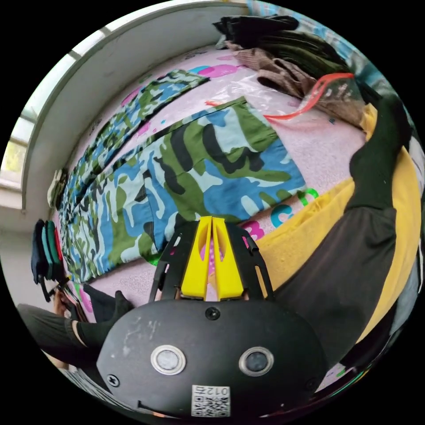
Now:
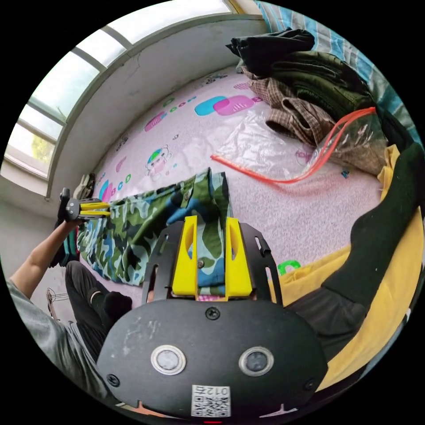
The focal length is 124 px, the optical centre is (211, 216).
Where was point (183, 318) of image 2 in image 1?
on the gripper
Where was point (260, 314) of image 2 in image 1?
on the gripper
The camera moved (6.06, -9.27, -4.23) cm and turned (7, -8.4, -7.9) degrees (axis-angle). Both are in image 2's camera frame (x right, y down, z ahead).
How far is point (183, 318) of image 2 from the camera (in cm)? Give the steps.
In image 1: it moves with the camera, so can't triangulate
Estimated depth ≈ 4.0 cm
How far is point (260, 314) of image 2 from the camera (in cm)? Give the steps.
In image 1: it moves with the camera, so can't triangulate
Estimated depth ≈ 4.1 cm
